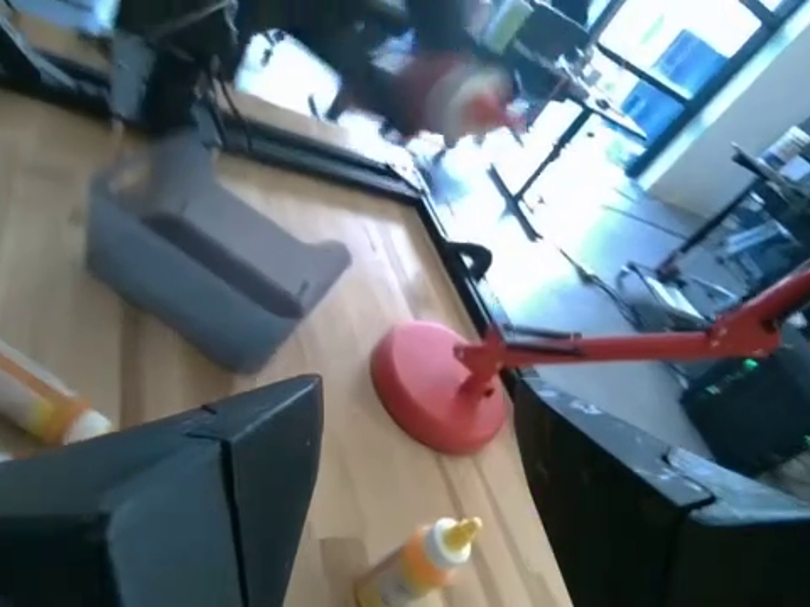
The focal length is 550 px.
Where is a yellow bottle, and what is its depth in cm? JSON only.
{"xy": [415, 570], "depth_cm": 33.1}
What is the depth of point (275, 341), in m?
0.415
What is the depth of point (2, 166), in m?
0.476
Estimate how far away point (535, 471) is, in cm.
9.6
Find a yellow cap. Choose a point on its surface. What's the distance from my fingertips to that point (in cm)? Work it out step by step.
Where the fingertips would meet: pixel (427, 397), depth ~ 10.9 cm
Yellow cap: pixel (459, 537), depth ~ 31.8 cm
Ahead = object depth - fingertip depth = 31.8 - 10.9 = 20.9 cm
Right of the fingertips ~ 3.9 cm
Down from the fingertips ~ 11.7 cm
Straight-line distance = sqrt(ahead**2 + right**2 + down**2) = sqrt(20.9**2 + 3.9**2 + 11.7**2) = 24.3 cm
